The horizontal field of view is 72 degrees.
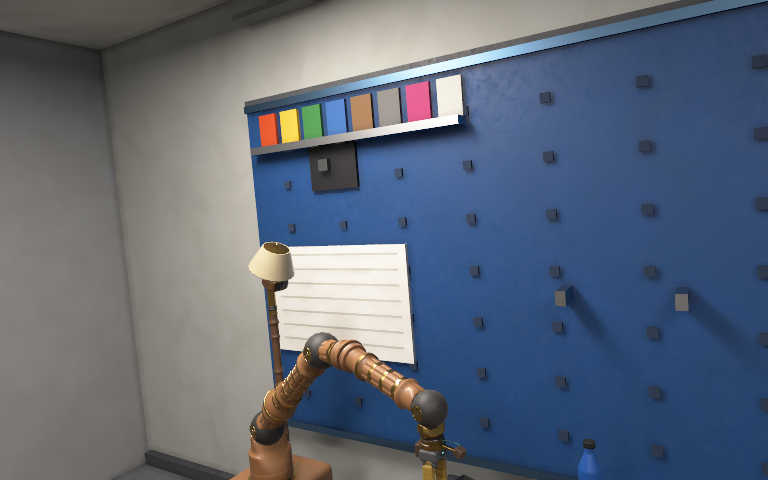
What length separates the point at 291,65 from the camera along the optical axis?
2.963m

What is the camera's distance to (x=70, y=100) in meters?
3.691

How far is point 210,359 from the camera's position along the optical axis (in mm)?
3610

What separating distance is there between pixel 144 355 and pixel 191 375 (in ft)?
1.768

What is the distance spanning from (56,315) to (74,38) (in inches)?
74.17

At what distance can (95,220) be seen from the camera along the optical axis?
381.8cm

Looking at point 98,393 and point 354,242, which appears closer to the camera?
point 354,242

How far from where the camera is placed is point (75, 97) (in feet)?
12.207

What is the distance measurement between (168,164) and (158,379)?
160.8 cm

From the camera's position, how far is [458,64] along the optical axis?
234.1 centimetres

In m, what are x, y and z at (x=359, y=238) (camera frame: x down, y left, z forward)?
(-0.008, 0.127, 2.749)

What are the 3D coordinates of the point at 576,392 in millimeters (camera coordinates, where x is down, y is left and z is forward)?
(647, -817, 2244)

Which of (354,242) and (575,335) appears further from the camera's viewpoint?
(354,242)

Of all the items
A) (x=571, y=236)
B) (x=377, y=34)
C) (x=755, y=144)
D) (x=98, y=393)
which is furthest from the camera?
(x=98, y=393)

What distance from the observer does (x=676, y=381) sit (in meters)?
2.038

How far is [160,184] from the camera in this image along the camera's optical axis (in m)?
3.689

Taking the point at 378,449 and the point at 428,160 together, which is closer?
the point at 428,160

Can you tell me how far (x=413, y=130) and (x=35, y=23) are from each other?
2.584 m

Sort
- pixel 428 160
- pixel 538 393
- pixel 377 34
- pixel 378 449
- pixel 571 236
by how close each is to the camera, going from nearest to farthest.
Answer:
pixel 571 236
pixel 538 393
pixel 428 160
pixel 377 34
pixel 378 449

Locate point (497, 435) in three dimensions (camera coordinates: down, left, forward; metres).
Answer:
(0.909, -0.528, 2.459)

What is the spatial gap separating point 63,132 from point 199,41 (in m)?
1.207

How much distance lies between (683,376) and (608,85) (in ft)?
3.789

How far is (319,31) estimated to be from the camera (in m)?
2.837
